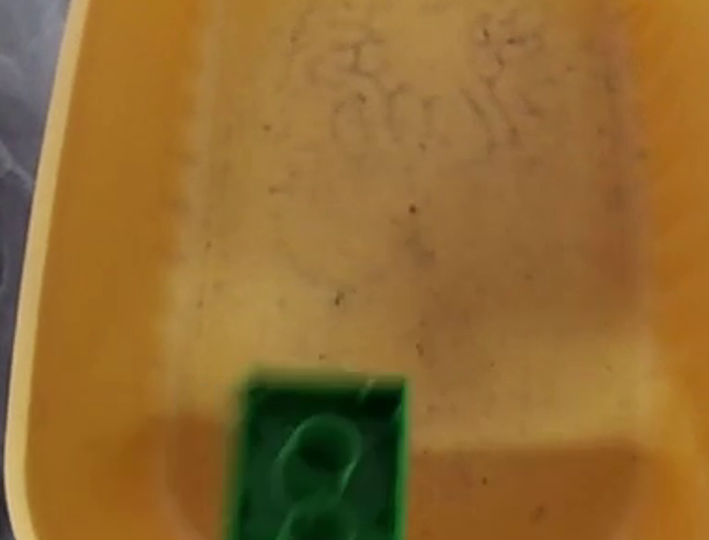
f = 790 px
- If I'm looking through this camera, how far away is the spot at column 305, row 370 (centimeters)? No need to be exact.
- About 22 centimeters from the camera.
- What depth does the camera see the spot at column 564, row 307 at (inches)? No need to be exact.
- The camera is 8 inches from the spot at column 564, row 307.
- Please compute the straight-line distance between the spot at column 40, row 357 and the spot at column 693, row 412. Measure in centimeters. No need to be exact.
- About 15 centimeters.
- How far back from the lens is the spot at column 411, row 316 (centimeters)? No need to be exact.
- Close to 22 centimeters.
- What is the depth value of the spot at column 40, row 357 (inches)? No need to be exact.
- It's about 6 inches away.
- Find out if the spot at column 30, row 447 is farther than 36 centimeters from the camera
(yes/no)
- No.
